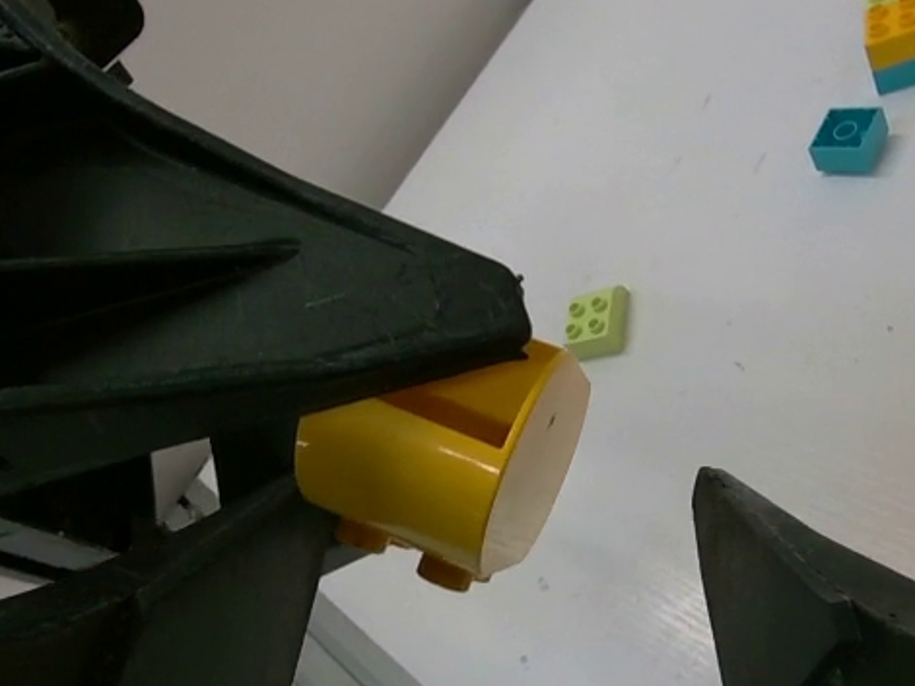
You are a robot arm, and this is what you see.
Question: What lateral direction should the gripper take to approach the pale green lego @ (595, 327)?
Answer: right

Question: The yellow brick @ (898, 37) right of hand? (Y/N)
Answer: Y

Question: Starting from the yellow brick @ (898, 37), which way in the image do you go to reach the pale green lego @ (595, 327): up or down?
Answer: down

